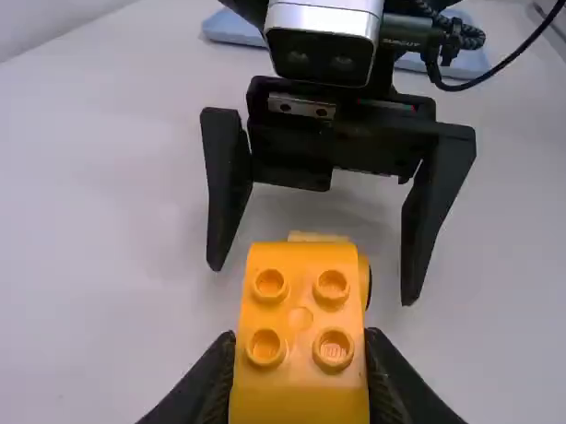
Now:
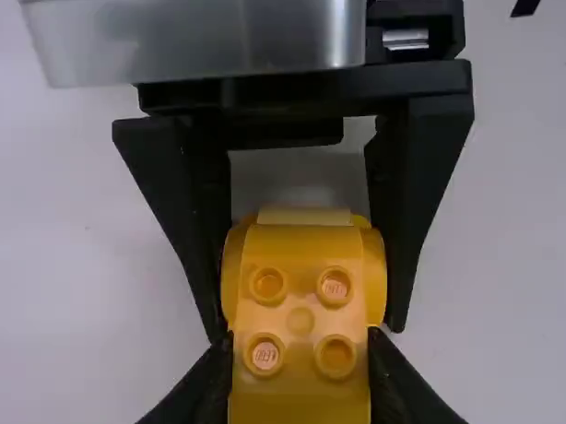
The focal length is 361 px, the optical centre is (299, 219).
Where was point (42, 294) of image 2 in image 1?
[172, 273]
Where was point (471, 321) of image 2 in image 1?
[461, 337]
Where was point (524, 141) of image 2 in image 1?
[502, 236]
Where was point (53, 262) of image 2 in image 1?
[181, 256]
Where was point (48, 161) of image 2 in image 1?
[185, 201]
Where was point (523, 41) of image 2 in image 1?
[502, 179]
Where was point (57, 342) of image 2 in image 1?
[178, 302]
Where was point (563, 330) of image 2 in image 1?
[528, 354]
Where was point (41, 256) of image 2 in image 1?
[174, 252]
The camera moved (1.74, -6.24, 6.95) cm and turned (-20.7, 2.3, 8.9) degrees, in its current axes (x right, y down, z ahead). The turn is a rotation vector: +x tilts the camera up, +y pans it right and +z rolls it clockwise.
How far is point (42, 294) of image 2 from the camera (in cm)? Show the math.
Same point in image 1: (172, 273)
Lens distortion: small
Without the rotation = (172, 273) rotated by (20.7, -2.3, -8.9) degrees = (155, 162)
Parallax in y = 162 - 294 = -132 px
Pixels from centre = 162 - 219 = -57 px
Depth = (focal length · move down - pixels from centre · move ahead) / parallax = (361 · (-6.24) - (-57) · 6.95) / (-132) = (-2252.64 - (-396.15)) / (-132) = -1856.49 / (-132) = 14.1 cm
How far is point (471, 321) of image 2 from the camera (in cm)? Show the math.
Same point in image 1: (461, 337)
Lens distortion: small
Without the rotation = (461, 337) rotated by (20.7, -2.3, -8.9) degrees = (444, 179)
Parallax in y = 179 - 321 = -142 px
Pixels from centre = 179 - 219 = -40 px
Depth = (focal length · move down - pixels from centre · move ahead) / parallax = (361 · (-6.24) - (-40) · 6.95) / (-142) = (-2252.64 - (-278)) / (-142) = -1974.64 / (-142) = 13.9 cm
